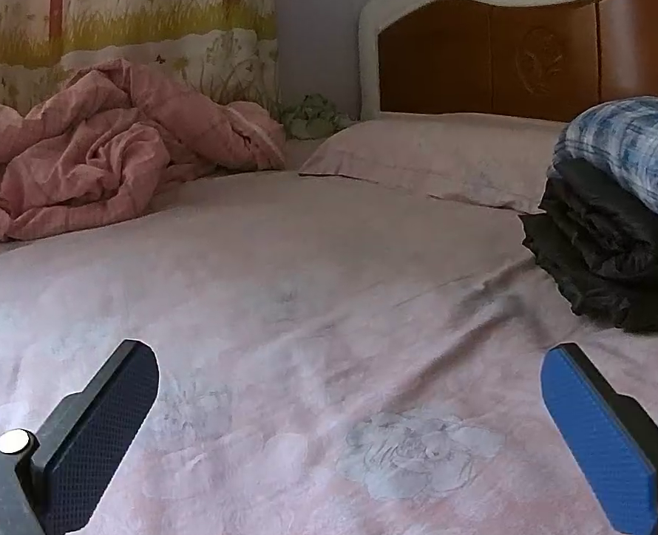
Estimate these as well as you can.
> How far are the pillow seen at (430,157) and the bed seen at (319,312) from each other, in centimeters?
approximately 40.7 centimeters
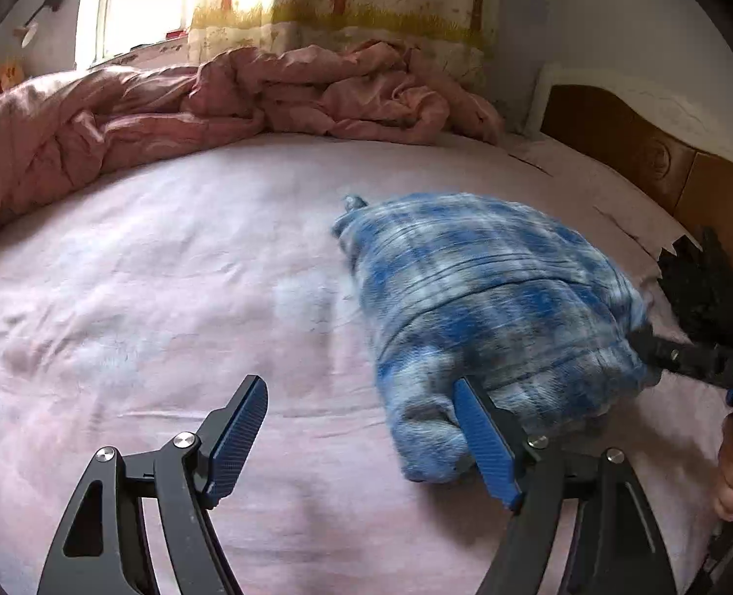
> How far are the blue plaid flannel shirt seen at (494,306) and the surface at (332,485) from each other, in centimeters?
approximately 11.1 centimeters
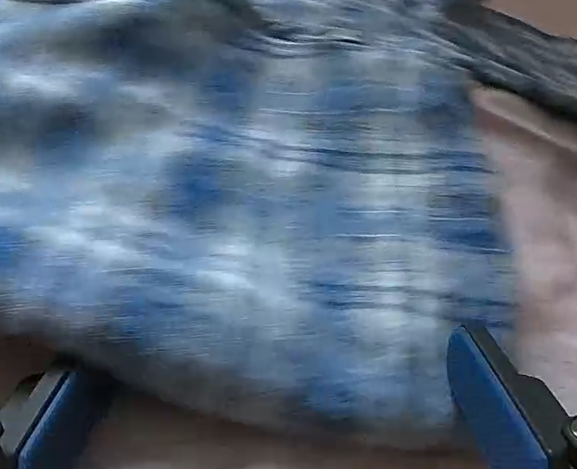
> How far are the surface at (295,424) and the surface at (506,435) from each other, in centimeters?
approximately 4.9 centimeters
